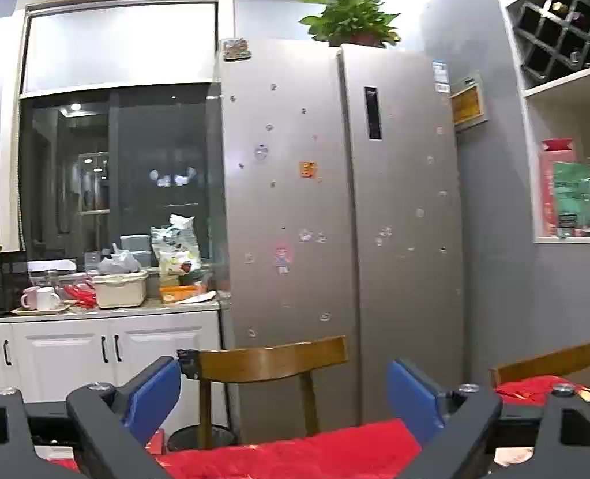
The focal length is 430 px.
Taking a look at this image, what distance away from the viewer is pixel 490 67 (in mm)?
1458

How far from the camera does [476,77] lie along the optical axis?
154.2cm

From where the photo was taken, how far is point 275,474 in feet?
1.55

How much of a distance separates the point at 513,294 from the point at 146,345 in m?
1.41

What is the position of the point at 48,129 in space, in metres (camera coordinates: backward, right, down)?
(-1.950, -1.282, -0.593)

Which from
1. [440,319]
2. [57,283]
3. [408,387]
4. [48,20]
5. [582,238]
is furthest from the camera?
[48,20]

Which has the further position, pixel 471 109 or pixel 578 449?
pixel 471 109

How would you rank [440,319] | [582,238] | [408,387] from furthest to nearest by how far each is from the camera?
[440,319]
[582,238]
[408,387]

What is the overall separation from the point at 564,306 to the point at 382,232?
2.254 ft

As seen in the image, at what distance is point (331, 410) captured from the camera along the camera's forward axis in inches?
56.96

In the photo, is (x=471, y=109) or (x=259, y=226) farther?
(x=471, y=109)

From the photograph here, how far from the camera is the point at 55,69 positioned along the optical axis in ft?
6.25

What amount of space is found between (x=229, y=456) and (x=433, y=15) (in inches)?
77.46

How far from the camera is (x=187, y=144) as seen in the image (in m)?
2.11

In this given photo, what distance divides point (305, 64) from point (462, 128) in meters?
0.71

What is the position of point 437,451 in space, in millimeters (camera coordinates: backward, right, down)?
(-68, 26, 38)

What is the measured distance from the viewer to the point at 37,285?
1.69m

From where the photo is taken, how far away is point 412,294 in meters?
1.53

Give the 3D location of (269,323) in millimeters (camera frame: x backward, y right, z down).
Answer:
(-1391, -85, 272)

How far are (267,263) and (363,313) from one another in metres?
0.38

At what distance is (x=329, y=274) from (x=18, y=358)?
1.30 m

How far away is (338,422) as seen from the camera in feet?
4.77
